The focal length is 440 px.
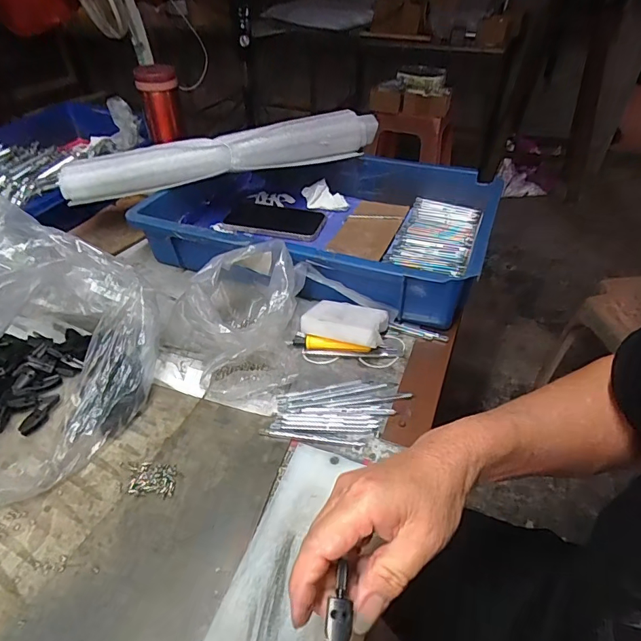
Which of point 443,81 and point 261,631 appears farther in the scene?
point 443,81

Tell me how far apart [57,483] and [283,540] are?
0.635 feet

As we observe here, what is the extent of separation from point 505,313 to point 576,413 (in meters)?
1.18

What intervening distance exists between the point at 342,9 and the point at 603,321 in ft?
3.97

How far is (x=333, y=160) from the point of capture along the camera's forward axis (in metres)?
0.64

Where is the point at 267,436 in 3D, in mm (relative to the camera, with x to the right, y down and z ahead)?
(-47, 103, 391)

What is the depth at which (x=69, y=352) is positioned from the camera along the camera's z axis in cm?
44.6

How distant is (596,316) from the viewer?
857 millimetres

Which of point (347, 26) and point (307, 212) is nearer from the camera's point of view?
point (307, 212)

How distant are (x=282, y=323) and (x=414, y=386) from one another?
0.16m

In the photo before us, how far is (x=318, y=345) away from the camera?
0.46 meters

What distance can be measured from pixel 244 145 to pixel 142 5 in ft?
5.49

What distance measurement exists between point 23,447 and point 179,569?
0.600 ft

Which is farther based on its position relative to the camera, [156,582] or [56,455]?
[56,455]

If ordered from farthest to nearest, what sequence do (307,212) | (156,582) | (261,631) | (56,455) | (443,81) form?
(443,81) → (307,212) → (56,455) → (156,582) → (261,631)

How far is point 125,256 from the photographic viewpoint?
600 millimetres

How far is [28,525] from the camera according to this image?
337 millimetres

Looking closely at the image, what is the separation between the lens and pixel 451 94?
1440 mm

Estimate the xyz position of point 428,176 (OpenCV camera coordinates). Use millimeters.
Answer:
(154, -205, 631)

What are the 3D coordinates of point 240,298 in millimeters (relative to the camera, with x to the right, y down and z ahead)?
(-93, -25, 511)

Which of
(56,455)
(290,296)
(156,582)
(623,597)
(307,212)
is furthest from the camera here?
(307,212)

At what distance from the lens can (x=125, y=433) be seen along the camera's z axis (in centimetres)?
39.7

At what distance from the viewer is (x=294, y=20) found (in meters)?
1.51
